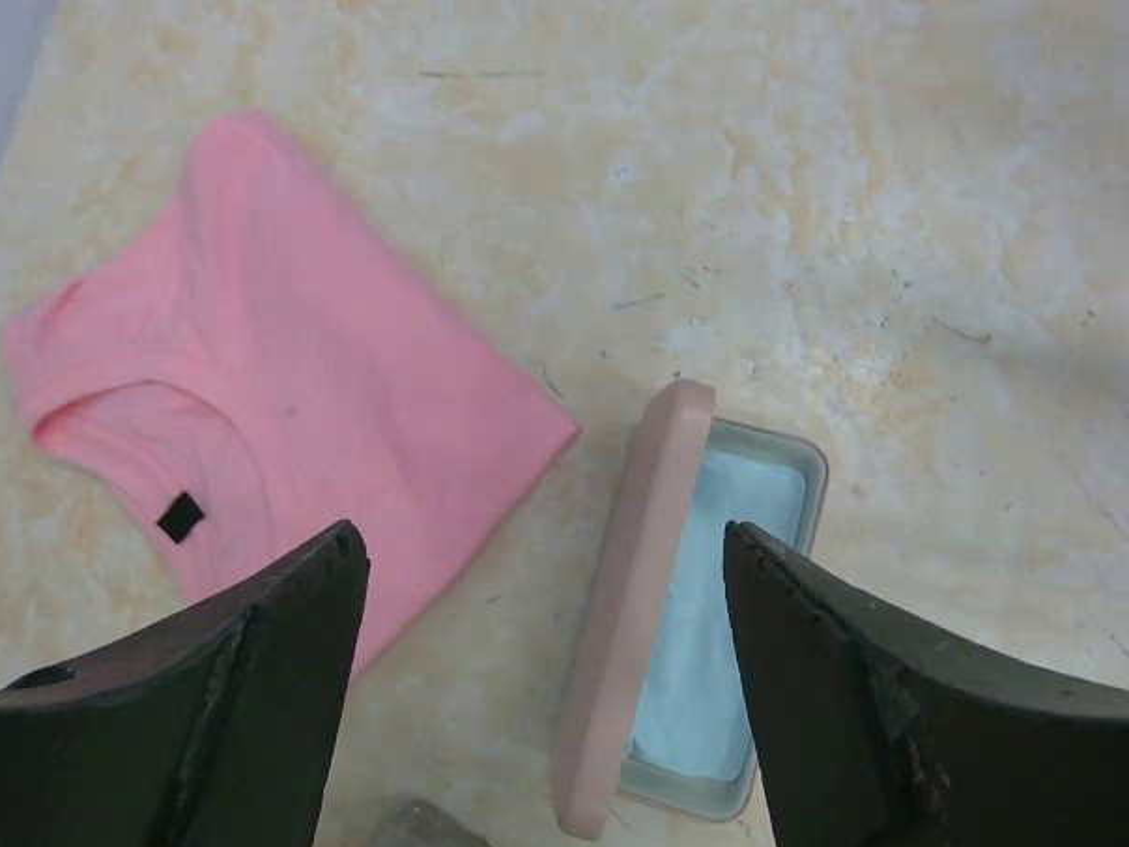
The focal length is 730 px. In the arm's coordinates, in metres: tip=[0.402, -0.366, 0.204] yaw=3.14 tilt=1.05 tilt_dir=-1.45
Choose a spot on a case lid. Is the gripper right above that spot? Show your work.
Case lid: at (634, 601)
Spot straight below the gripper: (617, 558)
Gap right in the picture ≈ 0.008 m
Gap up in the picture ≈ -0.014 m
Picture right, in the arm's axes = (cos(yaw), sin(yaw)) = (cos(3.14), sin(3.14)) = (-1.000, 0.002)
Picture up, in the arm's axes = (-sin(yaw), cos(yaw)) = (-0.002, -1.000)
Move = gap right × picture right + gap up × picture up = 0.008 × (-1.000, 0.002) + (-0.014) × (-0.002, -1.000) = (-0.008, 0.014) m
New position = tip + move = (0.402, -0.366) + (-0.008, 0.014) = (0.394, -0.352) m
Distance to move = √((-0.008)² + 0.014²) = 0.016 m
Lined up (within 0.02 m)? 0.016 < 0.02, so yes
